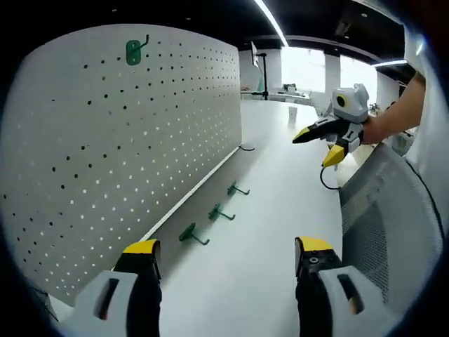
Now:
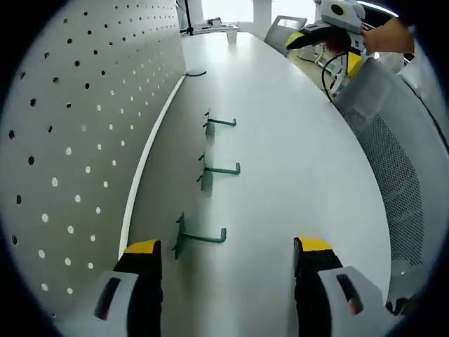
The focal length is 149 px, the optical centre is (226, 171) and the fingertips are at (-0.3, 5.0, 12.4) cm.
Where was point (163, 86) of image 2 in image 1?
[217, 152]
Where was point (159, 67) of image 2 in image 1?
[217, 133]
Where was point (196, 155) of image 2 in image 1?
[215, 202]
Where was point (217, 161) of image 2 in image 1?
[224, 210]
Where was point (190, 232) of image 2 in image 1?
[193, 233]
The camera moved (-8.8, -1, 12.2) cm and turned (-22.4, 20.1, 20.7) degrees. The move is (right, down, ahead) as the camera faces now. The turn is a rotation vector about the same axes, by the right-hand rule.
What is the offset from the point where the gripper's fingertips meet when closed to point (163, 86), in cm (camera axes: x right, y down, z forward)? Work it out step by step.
In image 1: (217, 152)
Lens distortion: too large to triangulate
Estimated depth ≈ 21.8 cm
Right of the camera ≈ -11.3 cm
Down from the camera ≈ -15.4 cm
Offset = (right, down, depth) − fingertips = (-11.3, -15.4, 21.8) − (-0.3, 5.0, 12.4) = (-11.0, -20.4, 9.4) cm
Is that point where the fingertips would close? no
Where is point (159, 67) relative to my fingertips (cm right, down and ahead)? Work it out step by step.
In image 1: (217, 133)
Lens distortion: too large to triangulate
Estimated depth ≈ 19.0 cm
Right of the camera ≈ -11.5 cm
Down from the camera ≈ -17.9 cm
Offset = (right, down, depth) − fingertips = (-11.5, -17.9, 19.0) − (-0.3, 5.0, 12.4) = (-11.2, -22.9, 6.6) cm
Is that point where the fingertips would close? no
